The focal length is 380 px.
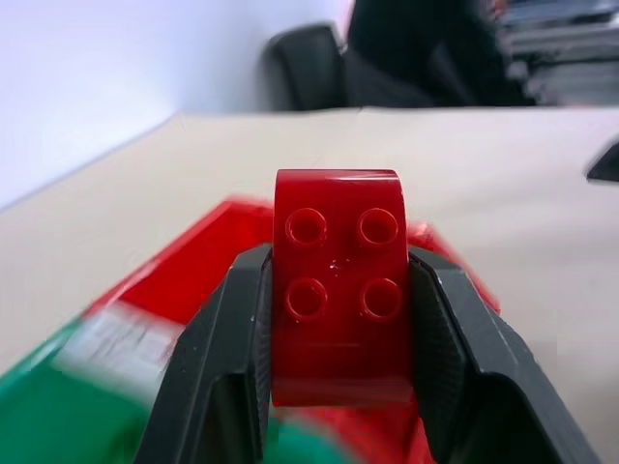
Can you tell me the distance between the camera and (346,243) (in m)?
0.087

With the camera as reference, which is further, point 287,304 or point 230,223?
point 230,223

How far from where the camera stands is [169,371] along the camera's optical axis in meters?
0.060

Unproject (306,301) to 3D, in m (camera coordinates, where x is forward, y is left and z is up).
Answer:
(0.083, 0.001, -0.015)

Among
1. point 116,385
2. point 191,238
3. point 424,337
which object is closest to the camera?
point 424,337

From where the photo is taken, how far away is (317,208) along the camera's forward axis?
9.0 cm

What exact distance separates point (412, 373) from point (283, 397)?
28 mm

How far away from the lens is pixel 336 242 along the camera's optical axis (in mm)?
87

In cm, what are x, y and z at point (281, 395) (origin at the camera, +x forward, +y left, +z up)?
(8.3, 0.6, -3.5)

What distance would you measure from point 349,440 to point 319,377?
6.4cm

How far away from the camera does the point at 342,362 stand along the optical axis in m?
0.081

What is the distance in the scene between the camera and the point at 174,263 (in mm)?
205

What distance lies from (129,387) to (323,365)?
0.388 feet

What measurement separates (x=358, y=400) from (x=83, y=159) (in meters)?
0.657

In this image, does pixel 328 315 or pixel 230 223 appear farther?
pixel 230 223

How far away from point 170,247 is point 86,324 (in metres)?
0.055

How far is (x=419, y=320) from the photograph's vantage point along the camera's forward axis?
3.09 inches

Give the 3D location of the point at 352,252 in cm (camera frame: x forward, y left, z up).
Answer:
(8.6, -1.0, -0.4)

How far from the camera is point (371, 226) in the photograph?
0.087m

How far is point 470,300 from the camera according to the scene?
0.224ft

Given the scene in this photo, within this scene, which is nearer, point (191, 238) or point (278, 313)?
point (278, 313)

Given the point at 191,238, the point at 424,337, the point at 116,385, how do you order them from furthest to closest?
the point at 191,238, the point at 116,385, the point at 424,337
